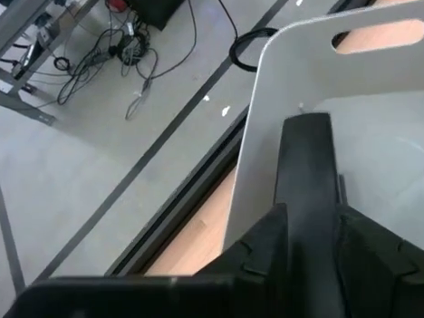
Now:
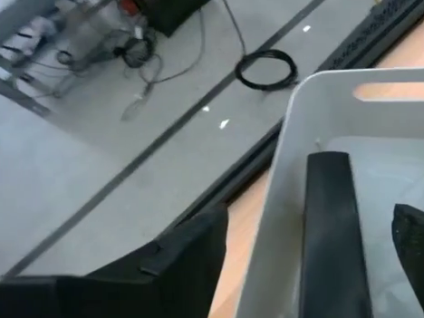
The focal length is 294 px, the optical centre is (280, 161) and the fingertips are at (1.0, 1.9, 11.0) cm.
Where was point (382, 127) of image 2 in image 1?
[369, 82]
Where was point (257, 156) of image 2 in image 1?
[239, 130]
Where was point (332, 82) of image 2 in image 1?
[303, 35]
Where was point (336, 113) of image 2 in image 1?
[316, 72]
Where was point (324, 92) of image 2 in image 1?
[297, 48]
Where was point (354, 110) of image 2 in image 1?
[335, 67]
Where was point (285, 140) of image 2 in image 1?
[256, 104]
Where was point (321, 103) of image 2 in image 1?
[296, 62]
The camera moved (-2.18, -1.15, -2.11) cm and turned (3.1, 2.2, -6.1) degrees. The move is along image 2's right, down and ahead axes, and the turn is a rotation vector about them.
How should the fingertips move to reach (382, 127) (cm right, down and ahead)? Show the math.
Match in image 1: (369, 82)
Lens distortion: small
Without the rotation = (369, 82) rotated by (-3.1, -2.2, 6.1) degrees = (363, 109)
Parallax in x = 363 − 382 = -19 px
Pixels from centre = 363 − 280 = 83 px
Depth = (focal length × move right − pixels from centre × move ahead) / parallax = (294 × (-2.18) − 83 × (-2.11)) / (-19) = (-640.92 − (-175.13)) / (-19) = -465.79 / (-19) = 24.5 cm
Right of the camera = (x − centre x) × depth / focal length = (382 − 280) × 24.5 / 294 = 8.5 cm
Down from the camera = (y − centre y) × depth / focal length = (127 − 161) × 24.5 / 294 = -2.8 cm
From the fingertips = (right, down, depth) − fingertips = (8.5, -2.8, 24.5) − (1.0, 1.9, 11.0) = (7.5, -4.7, 13.5) cm
If I closed now, would that point be between the fingertips? no
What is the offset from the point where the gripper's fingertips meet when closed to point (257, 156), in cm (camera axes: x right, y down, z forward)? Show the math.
Match in image 1: (239, 130)
Lens distortion: small
Without the rotation = (239, 130) rotated by (-3.1, -2.2, 6.1) degrees = (230, 141)
Parallax in x = 230 − 257 = -27 px
Pixels from centre = 230 − 280 = -50 px
Depth = (focal length × move right − pixels from centre × move ahead) / parallax = (294 × (-2.18) − (-50) × (-2.11)) / (-27) = (-640.92 − 105.5) / (-27) = -746.42 / (-27) = 27.6 cm
Right of the camera = (x − centre x) × depth / focal length = (257 − 280) × 27.6 / 294 = -2.2 cm
Down from the camera = (y − centre y) × depth / focal length = (156 − 161) × 27.6 / 294 = -0.5 cm
From the fingertips = (right, down, depth) − fingertips = (-2.2, -0.5, 27.6) − (1.0, 1.9, 11.0) = (-3.2, -2.4, 16.6) cm
If I closed now, would that point be between the fingertips? no
